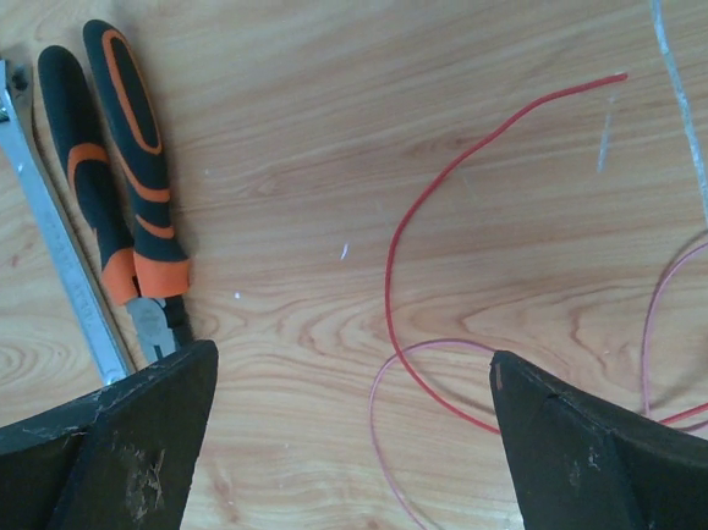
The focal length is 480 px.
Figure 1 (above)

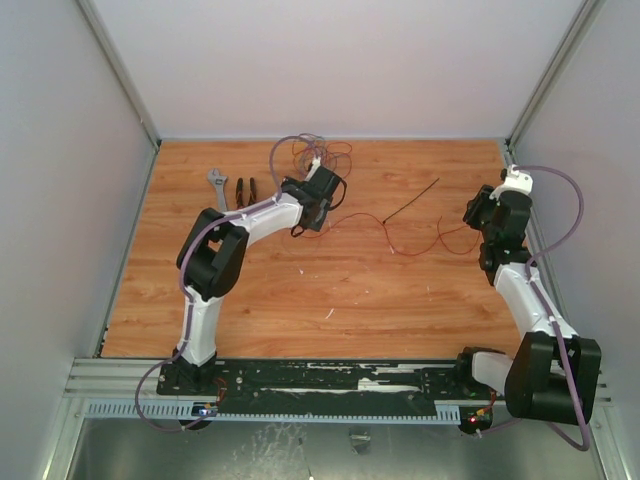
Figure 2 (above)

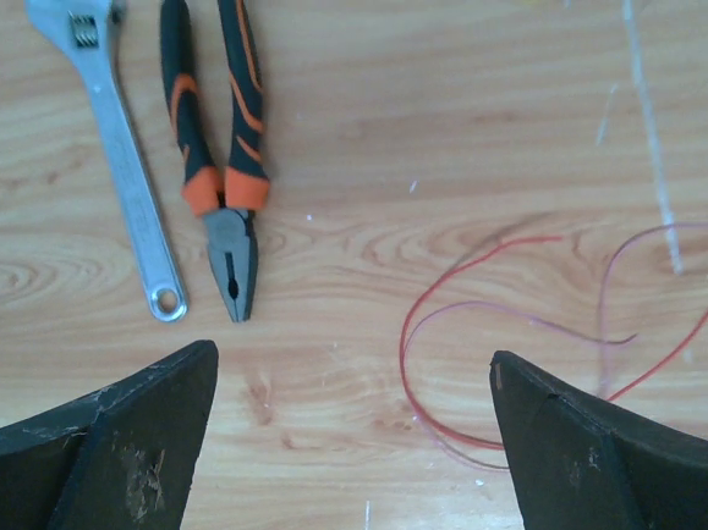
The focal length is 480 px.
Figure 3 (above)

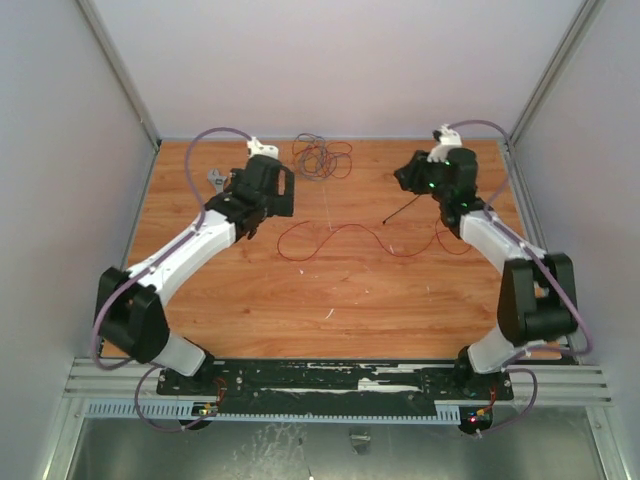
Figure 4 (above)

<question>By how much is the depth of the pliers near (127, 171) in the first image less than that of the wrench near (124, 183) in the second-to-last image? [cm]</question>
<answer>8.4 cm</answer>
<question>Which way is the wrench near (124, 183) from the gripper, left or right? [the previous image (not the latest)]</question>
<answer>left</answer>
